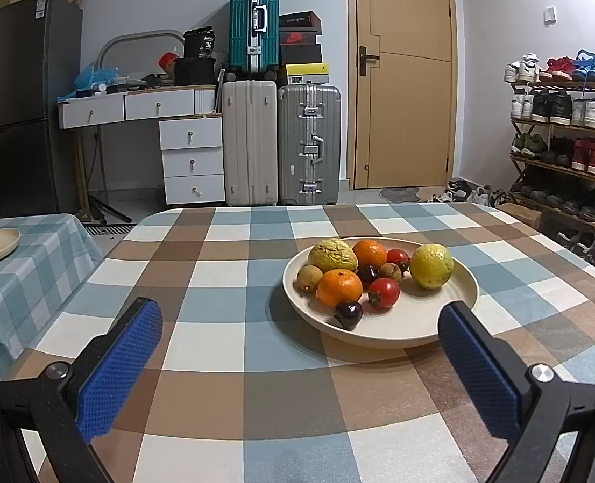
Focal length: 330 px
Question: Determine whether the checked worktop located at (254, 405) is positioned at a distance of less than 0.5 feet from the camera.
Answer: No.

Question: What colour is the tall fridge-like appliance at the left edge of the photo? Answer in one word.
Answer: Black

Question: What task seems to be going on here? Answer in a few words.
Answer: Picking up or sorting fruit

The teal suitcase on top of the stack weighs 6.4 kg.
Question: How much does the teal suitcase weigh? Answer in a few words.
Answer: 6.4 kg

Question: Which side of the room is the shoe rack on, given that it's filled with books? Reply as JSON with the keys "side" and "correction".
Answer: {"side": "right", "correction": "The rack holds shoes, not books."}

Question: At what distance from the camera does the spot at pixel (27, 177) appear?
Answer: About 4.9 feet from the camera.

